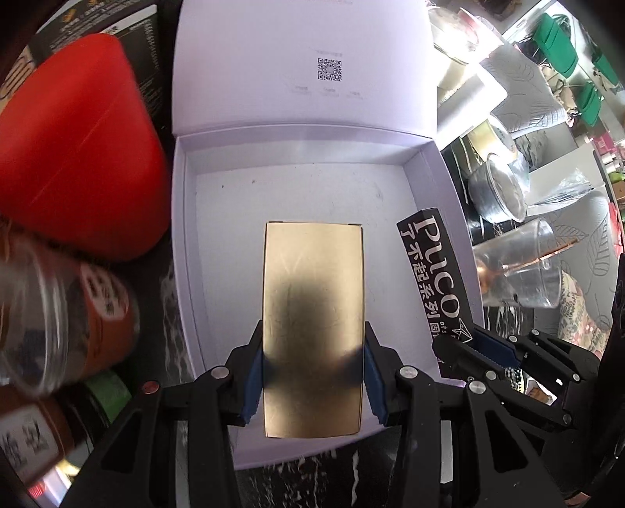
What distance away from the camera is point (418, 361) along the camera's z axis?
8.05 inches

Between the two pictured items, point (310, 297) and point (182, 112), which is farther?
point (182, 112)

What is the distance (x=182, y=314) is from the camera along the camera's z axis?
0.11 meters

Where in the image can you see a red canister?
(78, 156)

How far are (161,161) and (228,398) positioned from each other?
0.476 ft

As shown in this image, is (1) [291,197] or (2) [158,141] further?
(1) [291,197]

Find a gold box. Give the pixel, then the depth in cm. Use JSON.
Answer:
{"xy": [313, 313], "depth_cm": 9.8}

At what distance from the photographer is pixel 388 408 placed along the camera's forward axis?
0.06m

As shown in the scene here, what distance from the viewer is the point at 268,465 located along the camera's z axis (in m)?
0.16

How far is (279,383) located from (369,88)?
0.20 metres

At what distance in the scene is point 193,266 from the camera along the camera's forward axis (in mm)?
149

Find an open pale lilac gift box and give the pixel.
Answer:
[195, 235]

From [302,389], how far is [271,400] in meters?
0.01

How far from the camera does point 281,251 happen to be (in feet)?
0.33

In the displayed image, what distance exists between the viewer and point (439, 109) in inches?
8.08

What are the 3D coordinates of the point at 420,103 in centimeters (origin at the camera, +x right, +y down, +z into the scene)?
(9.7, -14.4, 16.2)

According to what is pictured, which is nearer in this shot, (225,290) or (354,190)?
(225,290)

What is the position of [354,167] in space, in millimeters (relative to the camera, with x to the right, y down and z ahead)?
(42, -95, 218)

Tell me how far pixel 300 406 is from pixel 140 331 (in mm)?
147

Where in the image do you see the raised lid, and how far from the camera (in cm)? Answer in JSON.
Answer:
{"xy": [301, 63], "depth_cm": 12.5}

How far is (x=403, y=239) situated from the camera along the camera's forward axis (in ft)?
0.50
